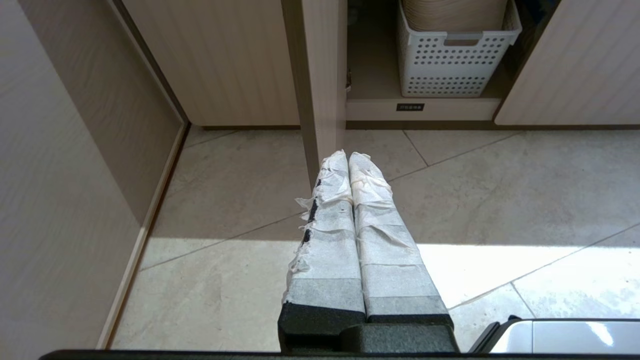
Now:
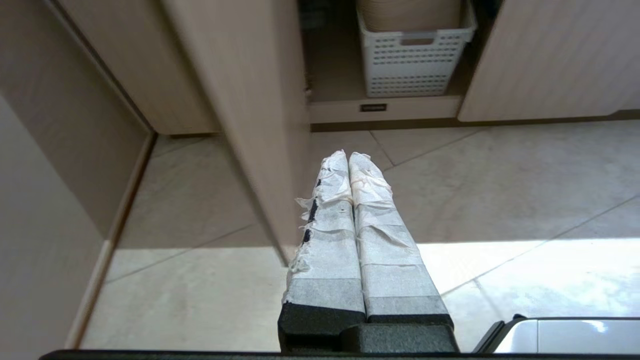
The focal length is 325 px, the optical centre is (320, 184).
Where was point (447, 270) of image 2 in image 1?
[482, 272]
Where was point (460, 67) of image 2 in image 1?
[498, 70]
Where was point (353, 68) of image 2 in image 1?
[388, 67]
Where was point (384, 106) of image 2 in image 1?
[421, 106]
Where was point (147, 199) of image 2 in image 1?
[181, 189]
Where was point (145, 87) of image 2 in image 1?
[186, 77]
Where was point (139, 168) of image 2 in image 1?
[173, 158]
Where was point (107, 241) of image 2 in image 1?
[142, 229]
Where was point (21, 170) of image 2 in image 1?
[73, 153]
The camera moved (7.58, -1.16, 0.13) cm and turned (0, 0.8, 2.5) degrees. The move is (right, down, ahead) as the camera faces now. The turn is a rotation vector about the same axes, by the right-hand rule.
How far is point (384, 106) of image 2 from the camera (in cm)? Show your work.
Same point in image 1: (421, 106)
Lens distortion: small
With the camera's turn undone = (421, 106) rotated by (0, -0.8, -2.5) degrees = (413, 102)
Shift in x = 413 - 384 = 29 px
Pixels from centre = 413 - 320 = 93 px
Depth = (focal length * move right - pixels from centre * move ahead) / shift = (325 * 7.58 - 93 * 0.13) / 29 = (2463.5 - 12.09) / 29 = 2451.41 / 29 = 84.5 cm
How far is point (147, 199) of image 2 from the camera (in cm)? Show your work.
Same point in image 1: (181, 189)
Lens distortion: small
With the camera's turn undone = (181, 189) rotated by (0, -0.8, -2.5) degrees = (176, 195)
Shift in x = 176 - 147 = 29 px
Pixels from centre = 176 - 320 = -144 px
Depth = (focal length * move right - pixels from centre * move ahead) / shift = (325 * 7.58 - (-144) * 0.13) / 29 = (2463.5 - (-18.72)) / 29 = 2482.22 / 29 = 85.6 cm
